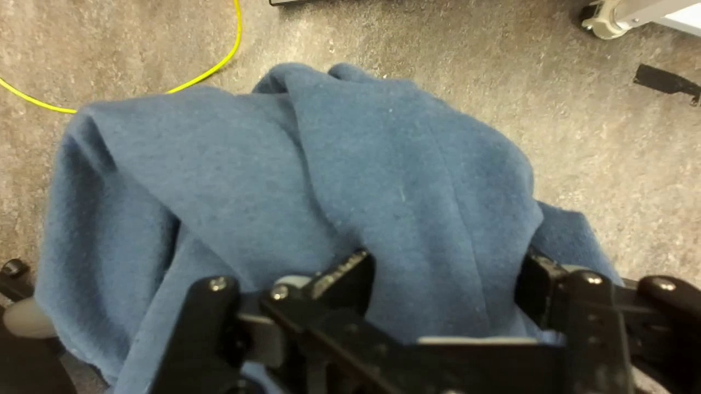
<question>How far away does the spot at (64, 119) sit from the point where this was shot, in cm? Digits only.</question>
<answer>118.8</answer>
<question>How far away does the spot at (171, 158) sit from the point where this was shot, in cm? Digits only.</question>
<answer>15.3</answer>
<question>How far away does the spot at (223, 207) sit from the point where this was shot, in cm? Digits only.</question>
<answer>14.7</answer>
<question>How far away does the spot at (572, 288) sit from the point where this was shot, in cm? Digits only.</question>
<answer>11.2</answer>
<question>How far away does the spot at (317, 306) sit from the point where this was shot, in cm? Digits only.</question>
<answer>10.9</answer>
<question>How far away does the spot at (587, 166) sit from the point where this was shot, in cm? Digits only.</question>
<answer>108.6</answer>
